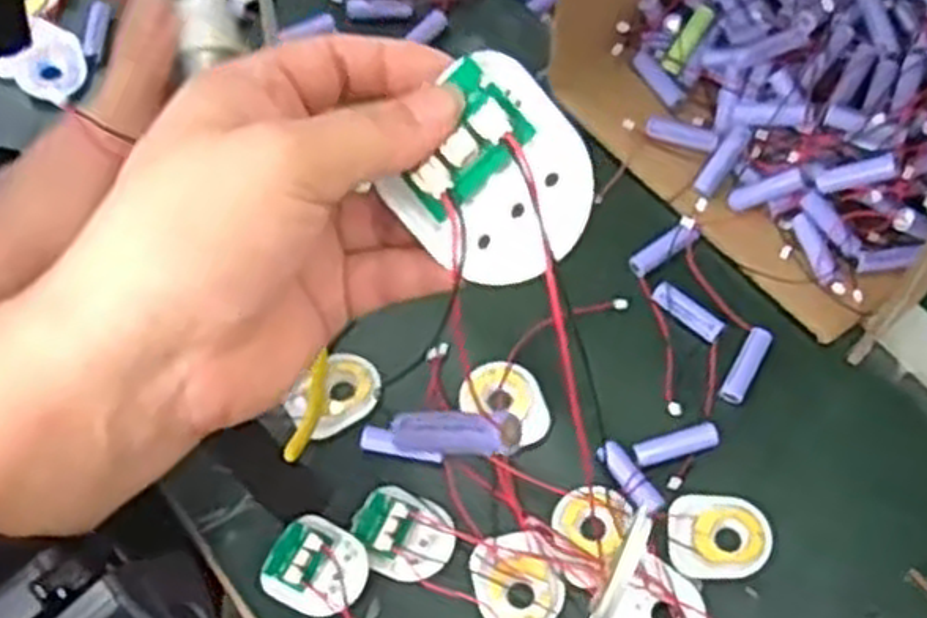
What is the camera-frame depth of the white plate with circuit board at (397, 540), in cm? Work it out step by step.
Edge pixels: (354, 514), (450, 558)
Physical size parallel to the image plane ~ 6.1 cm
Size in the image = sqrt((450 - 354)**2 + (558 - 514)**2) = 106 px
Focal length ~ 1060 px
Distance = focal length * physical size / size in the image = 1060 * 6.1 / 106 = 61.0 cm
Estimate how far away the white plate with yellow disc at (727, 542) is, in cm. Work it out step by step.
Edge pixels: (667, 537), (773, 537)
Physical size parallel to the image plane ~ 6.1 cm
Size in the image = 773 - 667 = 106 px
Distance = focal length * physical size / size in the image = 1060 * 6.1 / 106 = 61.0 cm
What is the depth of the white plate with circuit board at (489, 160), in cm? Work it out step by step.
Edge pixels: (438, 79), (585, 227)
Physical size parallel to the image plane ~ 5.4 cm
Size in the image = sqrt((585 - 438)**2 + (227 - 79)**2) = 209 px
Distance = focal length * physical size / size in the image = 1060 * 5.4 / 209 = 27.4 cm
